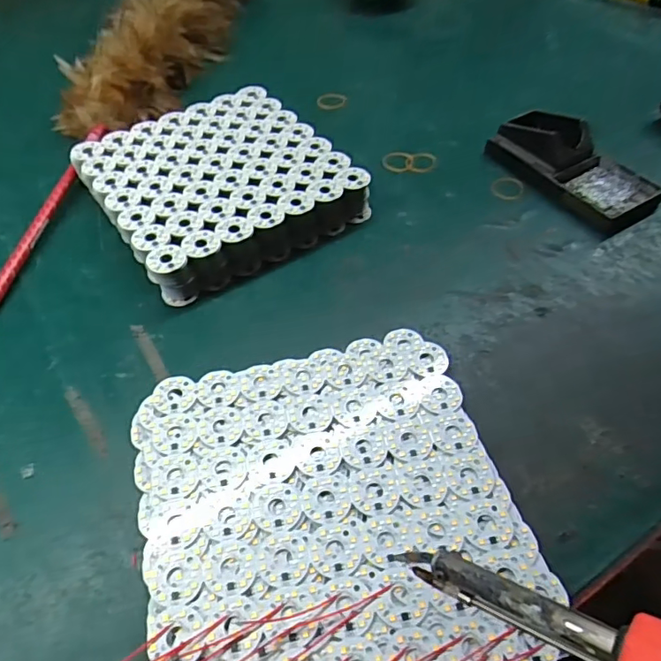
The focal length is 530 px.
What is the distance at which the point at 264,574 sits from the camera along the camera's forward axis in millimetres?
297

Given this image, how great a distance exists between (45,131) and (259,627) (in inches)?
24.76

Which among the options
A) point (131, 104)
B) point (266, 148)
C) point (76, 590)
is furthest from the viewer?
point (131, 104)

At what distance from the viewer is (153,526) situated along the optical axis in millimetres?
315

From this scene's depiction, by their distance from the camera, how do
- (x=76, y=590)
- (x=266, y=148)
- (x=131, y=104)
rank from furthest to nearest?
(x=131, y=104), (x=266, y=148), (x=76, y=590)

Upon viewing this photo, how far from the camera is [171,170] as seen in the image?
0.494 metres

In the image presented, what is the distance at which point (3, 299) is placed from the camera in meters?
0.437

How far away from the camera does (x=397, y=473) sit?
0.339 metres

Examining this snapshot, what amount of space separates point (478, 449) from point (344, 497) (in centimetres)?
9.6

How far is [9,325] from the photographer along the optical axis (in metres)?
0.423

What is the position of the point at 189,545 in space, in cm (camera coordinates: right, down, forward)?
(-8.3, 12.7, 30.5)

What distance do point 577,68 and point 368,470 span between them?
28.16 inches

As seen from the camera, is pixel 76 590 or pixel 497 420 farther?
pixel 497 420

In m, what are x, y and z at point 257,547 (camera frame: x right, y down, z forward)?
(-0.043, 0.128, 0.306)

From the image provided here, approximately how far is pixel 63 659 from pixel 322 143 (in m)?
0.459

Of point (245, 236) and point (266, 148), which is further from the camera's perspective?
point (266, 148)

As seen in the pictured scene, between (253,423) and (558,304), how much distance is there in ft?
0.892

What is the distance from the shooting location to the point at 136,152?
1.676ft

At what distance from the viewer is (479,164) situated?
1.853 ft

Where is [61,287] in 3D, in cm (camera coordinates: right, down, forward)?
(-23.3, -3.7, 45.1)

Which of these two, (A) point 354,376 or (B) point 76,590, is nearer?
(B) point 76,590

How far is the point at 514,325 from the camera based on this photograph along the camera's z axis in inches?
16.90

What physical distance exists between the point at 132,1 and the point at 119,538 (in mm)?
663
